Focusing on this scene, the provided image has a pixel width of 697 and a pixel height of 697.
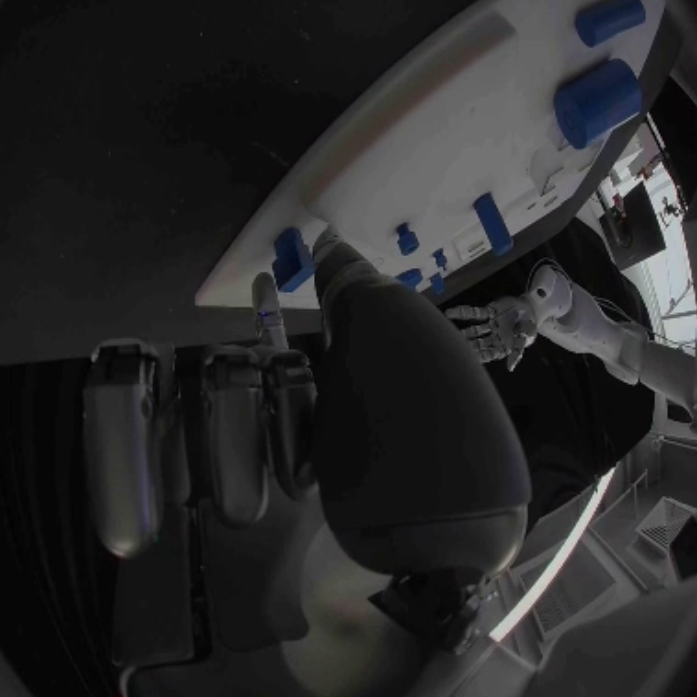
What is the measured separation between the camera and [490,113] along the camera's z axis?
0.084 metres

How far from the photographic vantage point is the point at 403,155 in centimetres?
9.5

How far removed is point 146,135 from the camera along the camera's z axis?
56 mm

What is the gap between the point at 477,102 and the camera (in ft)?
0.250

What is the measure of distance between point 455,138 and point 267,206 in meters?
0.099

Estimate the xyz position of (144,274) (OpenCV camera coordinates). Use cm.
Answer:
(-12.7, -3.5, 11.7)

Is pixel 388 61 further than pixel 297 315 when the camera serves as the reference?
No

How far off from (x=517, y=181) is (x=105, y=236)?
12.68 inches

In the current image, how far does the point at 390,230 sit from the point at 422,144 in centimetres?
6.5

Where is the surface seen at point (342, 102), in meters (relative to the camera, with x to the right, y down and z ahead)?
(0.000, -0.083, 0.083)

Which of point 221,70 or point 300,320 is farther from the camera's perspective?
point 300,320

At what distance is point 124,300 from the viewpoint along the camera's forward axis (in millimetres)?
126

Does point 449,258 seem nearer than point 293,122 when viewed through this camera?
No

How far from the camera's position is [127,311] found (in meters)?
0.137

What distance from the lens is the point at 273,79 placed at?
0.064m

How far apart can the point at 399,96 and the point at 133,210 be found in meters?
0.125

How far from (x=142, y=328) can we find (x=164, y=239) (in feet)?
0.344

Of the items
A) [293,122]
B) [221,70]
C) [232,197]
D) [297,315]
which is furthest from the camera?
[297,315]

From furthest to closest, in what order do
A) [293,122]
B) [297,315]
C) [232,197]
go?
[297,315]
[232,197]
[293,122]

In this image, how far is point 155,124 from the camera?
0.181 ft

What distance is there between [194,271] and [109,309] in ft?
0.243

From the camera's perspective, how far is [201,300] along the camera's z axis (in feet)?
0.535

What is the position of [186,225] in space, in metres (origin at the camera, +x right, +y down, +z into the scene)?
(-0.085, -0.051, 0.105)
